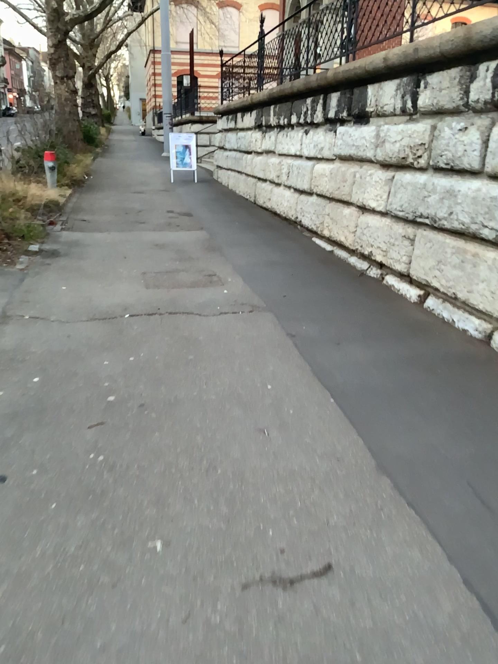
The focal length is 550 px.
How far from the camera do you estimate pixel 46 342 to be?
3682mm

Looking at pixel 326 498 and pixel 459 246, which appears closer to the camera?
pixel 326 498

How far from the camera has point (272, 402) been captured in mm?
3031

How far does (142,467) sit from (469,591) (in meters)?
1.37

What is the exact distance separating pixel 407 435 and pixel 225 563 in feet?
3.95

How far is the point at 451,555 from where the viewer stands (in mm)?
1967

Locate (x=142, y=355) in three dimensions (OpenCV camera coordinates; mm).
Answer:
(-674, 196, 3539)

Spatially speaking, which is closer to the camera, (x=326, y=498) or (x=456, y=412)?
(x=326, y=498)

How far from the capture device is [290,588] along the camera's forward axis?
1.81 meters

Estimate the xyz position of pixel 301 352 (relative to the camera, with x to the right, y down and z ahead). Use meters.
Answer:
(0.35, 0.19, 3.66)

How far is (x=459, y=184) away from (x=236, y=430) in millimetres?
2725

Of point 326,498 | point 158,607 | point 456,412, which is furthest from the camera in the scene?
point 456,412

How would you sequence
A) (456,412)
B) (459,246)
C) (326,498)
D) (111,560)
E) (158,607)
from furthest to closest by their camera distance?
1. (459,246)
2. (456,412)
3. (326,498)
4. (111,560)
5. (158,607)

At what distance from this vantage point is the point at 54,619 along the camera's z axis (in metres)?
1.69

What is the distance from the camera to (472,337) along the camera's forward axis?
13.0ft

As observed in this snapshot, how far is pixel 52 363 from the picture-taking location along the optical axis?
3.40 meters

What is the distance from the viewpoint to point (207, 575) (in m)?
1.86

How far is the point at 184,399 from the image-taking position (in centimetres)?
304

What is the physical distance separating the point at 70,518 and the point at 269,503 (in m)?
0.78

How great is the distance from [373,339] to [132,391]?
1.74 meters

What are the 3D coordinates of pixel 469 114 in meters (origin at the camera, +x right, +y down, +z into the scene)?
(1.66, -1.58, 4.14)

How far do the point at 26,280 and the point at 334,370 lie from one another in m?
2.96

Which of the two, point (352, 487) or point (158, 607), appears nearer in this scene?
point (158, 607)
